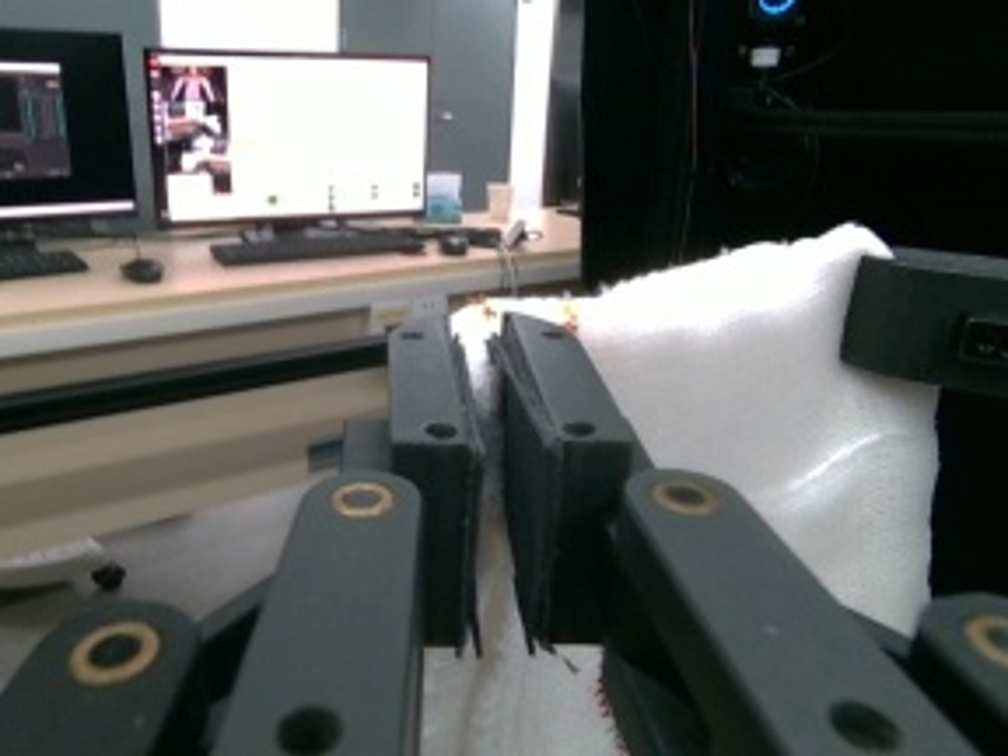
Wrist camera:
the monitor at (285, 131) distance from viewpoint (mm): 1602
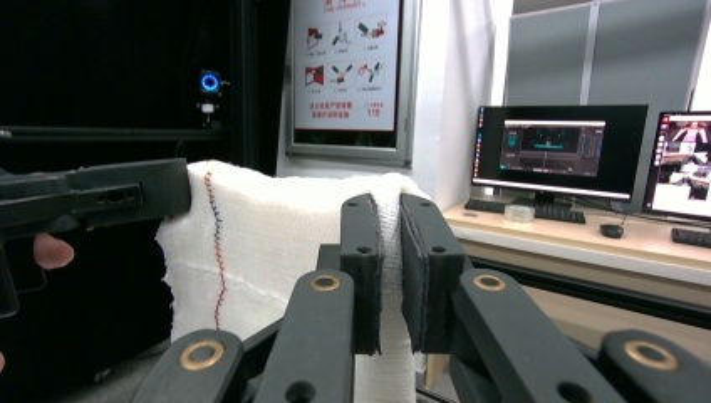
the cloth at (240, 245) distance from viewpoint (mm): 162
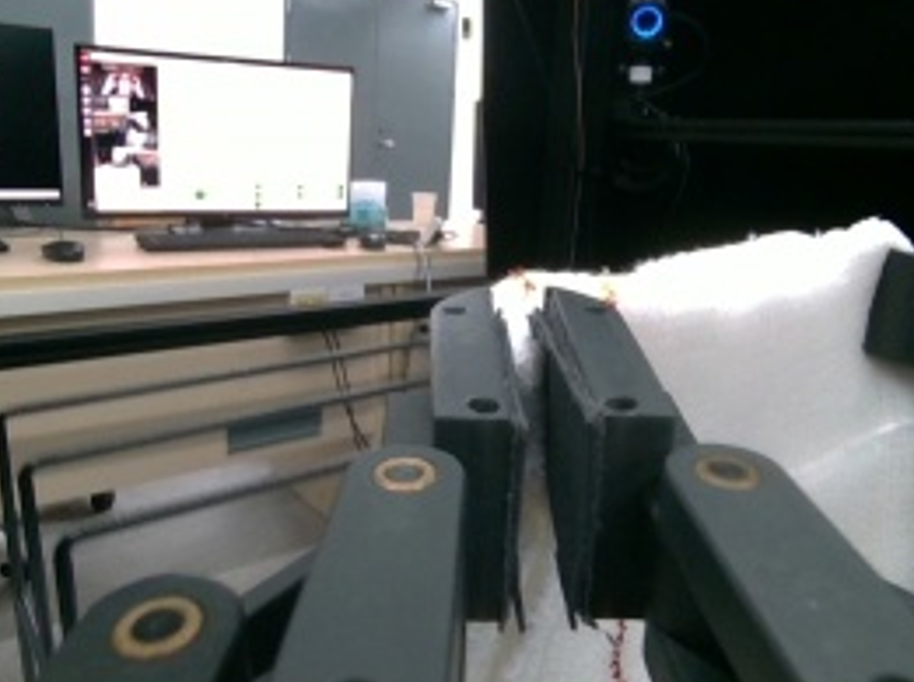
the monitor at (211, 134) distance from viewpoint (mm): 1683
